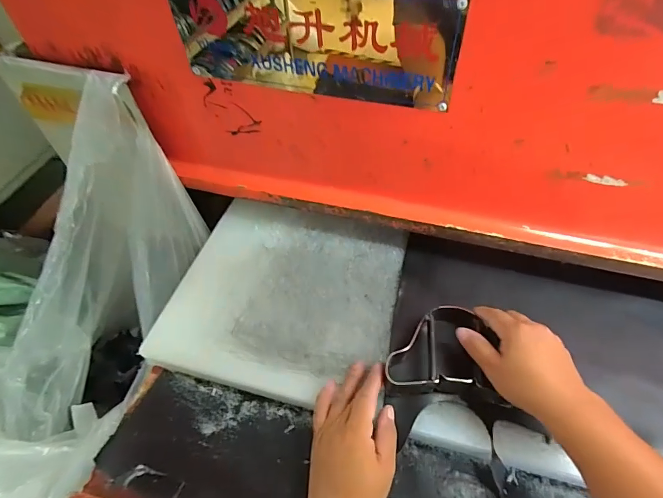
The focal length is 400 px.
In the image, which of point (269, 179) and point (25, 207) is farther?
point (25, 207)

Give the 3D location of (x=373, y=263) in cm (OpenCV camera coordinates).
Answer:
(5.9, 2.0, 53.0)

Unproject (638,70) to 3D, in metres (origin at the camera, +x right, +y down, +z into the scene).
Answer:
(0.251, -0.146, 0.304)

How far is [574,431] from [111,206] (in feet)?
1.846

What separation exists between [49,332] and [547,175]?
2.190ft

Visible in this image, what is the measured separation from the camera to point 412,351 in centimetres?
45.1

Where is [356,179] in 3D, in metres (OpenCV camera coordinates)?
(0.033, -0.086, 0.491)

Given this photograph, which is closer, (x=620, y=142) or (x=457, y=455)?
(x=620, y=142)

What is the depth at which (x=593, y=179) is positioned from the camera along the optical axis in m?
0.391

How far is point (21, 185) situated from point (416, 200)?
88.1cm

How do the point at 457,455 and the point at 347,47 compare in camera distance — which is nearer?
the point at 347,47

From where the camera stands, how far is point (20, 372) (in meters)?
0.554

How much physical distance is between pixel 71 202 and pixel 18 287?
0.352 meters

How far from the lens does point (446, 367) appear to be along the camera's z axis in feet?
1.414

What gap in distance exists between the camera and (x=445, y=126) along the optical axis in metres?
0.402

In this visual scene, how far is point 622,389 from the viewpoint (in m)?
0.414

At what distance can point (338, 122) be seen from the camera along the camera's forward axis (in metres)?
0.442

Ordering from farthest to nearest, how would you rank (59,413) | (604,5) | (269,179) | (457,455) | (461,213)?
(59,413) → (269,179) → (461,213) → (457,455) → (604,5)

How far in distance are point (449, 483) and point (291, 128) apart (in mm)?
423

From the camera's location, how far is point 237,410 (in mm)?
462

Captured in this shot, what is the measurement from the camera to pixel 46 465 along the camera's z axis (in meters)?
0.551

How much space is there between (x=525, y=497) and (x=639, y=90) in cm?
39.8

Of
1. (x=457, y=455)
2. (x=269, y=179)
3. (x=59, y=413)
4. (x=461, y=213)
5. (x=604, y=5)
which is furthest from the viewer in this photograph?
(x=59, y=413)
